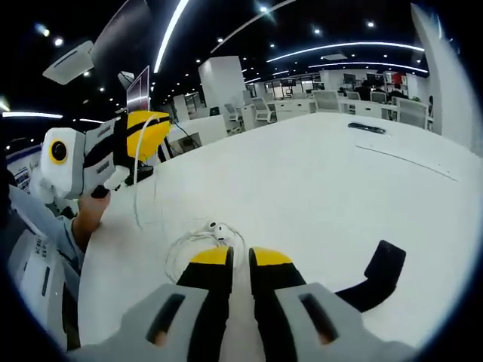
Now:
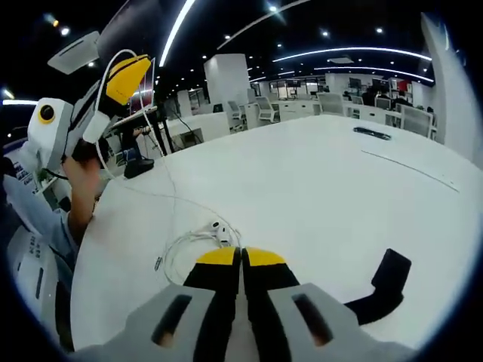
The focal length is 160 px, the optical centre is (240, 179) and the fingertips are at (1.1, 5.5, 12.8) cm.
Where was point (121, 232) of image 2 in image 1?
[126, 236]
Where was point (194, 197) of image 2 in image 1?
[194, 200]
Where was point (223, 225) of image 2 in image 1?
[220, 224]
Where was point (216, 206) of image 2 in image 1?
[216, 207]
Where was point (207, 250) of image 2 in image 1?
[201, 249]
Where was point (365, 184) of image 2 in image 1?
[359, 179]
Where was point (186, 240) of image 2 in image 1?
[186, 241]
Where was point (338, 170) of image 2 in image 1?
[332, 167]
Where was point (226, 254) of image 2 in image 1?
[219, 253]
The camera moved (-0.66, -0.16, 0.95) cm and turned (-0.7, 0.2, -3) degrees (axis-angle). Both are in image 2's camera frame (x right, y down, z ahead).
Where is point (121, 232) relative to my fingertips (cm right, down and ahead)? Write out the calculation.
Match in image 1: (126, 236)
Lens distortion: too large to triangulate
Depth ≈ 17.2 cm
Right of the camera ≈ -17.0 cm
Down from the camera ≈ 7.5 cm
From the fingertips = (right, down, depth) − fingertips = (-17.0, 7.5, 17.2) − (1.1, 5.5, 12.8) = (-18.1, 2.0, 4.4) cm
Is that point where the fingertips would close? no
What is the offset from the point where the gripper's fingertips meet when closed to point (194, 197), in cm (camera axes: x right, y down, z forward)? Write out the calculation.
Match in image 1: (194, 200)
Lens distortion: small
Without the rotation = (194, 200) rotated by (0.7, -0.2, 3) degrees = (192, 196)
Parallax in x = 192 − 194 = -2 px, too small to triangulate
Depth ≈ 23.3 cm
Right of the camera ≈ -7.0 cm
Down from the camera ≈ 2.6 cm
From the fingertips = (right, down, depth) − fingertips = (-7.0, 2.6, 23.3) − (1.1, 5.5, 12.8) = (-8.1, -2.9, 10.5) cm
Is that point where the fingertips would close? no
